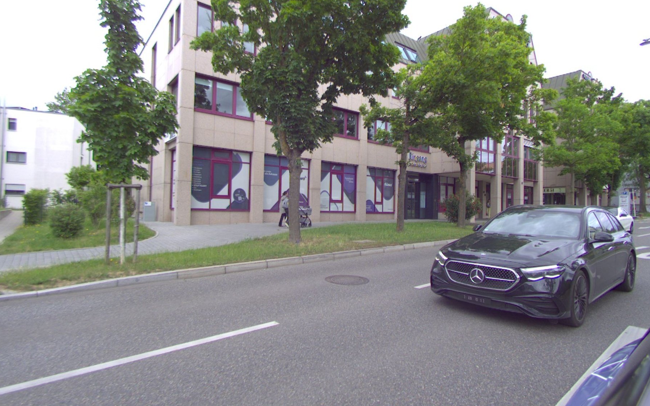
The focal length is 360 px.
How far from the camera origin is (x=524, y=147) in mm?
29732

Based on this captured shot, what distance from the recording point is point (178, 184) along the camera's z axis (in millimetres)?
15923

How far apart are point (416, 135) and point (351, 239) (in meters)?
7.84

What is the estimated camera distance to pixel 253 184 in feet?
59.9

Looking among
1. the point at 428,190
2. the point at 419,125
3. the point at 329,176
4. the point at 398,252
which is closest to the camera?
the point at 398,252

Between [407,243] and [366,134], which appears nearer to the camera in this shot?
[407,243]

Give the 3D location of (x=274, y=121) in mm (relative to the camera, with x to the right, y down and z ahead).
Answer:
(-1778, -2753, 12444)

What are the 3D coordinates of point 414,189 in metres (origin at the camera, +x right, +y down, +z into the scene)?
(7.14, -1.02, 28.86)

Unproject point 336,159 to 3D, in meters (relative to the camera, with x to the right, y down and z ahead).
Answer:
(0.67, -2.53, 21.85)

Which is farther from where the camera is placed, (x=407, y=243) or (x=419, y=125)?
(x=419, y=125)

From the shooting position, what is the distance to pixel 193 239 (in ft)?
39.6

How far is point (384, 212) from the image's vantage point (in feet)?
81.1

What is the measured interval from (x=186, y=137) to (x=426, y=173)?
59.9ft

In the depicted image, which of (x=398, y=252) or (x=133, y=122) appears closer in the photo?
(x=133, y=122)

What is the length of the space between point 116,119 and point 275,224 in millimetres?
11134

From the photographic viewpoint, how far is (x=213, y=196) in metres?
17.4

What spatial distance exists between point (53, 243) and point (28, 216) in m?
10.9

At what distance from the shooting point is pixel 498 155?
27.3 m

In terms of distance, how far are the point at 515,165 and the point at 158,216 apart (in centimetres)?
2630

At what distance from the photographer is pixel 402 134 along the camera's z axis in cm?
1579

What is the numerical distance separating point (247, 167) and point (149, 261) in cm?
1128

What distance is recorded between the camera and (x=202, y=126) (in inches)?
661

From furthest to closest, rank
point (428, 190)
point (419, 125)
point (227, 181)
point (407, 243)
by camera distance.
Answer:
point (428, 190) → point (227, 181) → point (419, 125) → point (407, 243)
